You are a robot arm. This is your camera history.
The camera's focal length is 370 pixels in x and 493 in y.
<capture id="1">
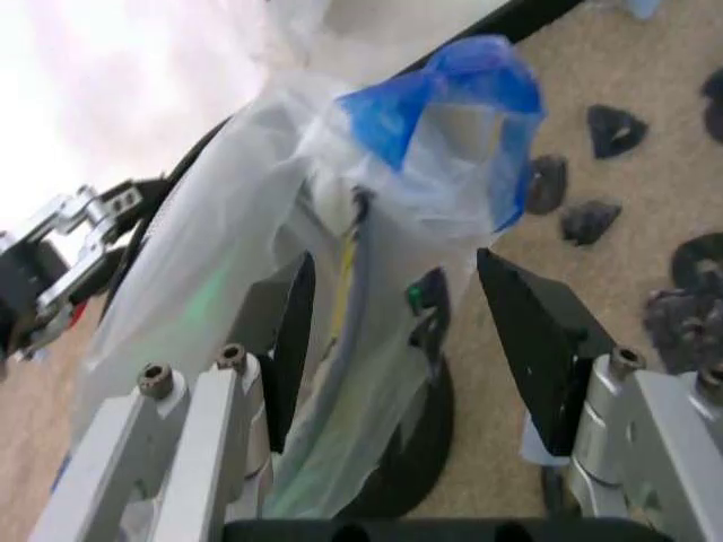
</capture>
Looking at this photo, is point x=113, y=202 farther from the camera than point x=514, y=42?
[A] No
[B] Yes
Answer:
[A] No
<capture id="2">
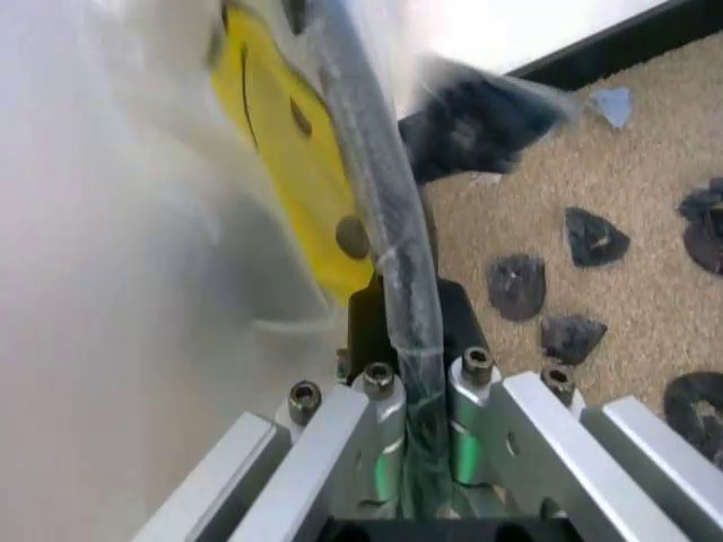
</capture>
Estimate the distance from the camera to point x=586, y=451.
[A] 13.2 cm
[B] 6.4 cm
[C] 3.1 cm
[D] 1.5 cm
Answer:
[B] 6.4 cm
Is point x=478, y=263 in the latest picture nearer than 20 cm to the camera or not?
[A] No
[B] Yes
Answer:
[A] No
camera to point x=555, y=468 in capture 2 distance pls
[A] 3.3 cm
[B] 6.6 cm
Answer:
[B] 6.6 cm
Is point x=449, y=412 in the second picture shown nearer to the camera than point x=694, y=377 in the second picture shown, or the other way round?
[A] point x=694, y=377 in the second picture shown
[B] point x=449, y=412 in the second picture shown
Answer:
[B] point x=449, y=412 in the second picture shown
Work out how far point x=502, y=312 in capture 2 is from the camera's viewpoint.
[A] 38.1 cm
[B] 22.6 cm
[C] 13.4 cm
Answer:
[A] 38.1 cm
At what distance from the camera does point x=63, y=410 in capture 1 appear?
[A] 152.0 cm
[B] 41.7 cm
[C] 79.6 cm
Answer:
[C] 79.6 cm
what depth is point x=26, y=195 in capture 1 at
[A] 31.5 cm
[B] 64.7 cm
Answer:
[B] 64.7 cm
